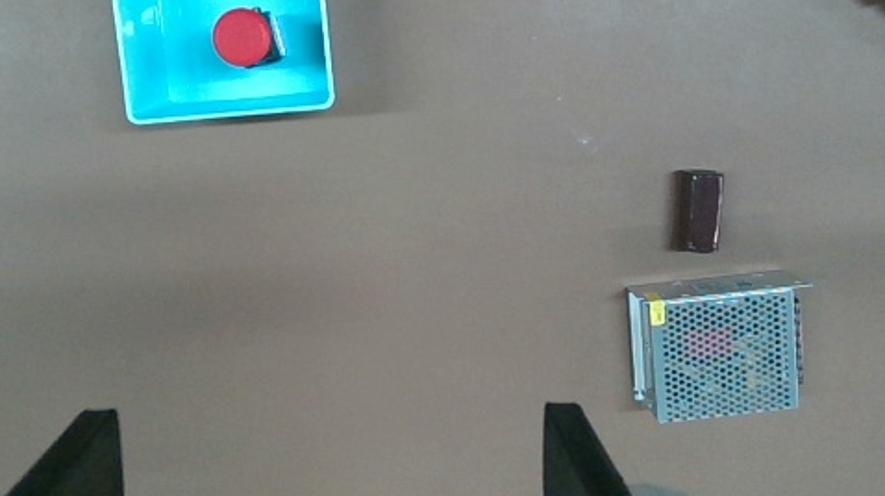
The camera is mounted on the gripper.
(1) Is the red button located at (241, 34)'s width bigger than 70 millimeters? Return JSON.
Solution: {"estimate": false}
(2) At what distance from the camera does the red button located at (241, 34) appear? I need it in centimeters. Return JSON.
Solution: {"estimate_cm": 47.5}
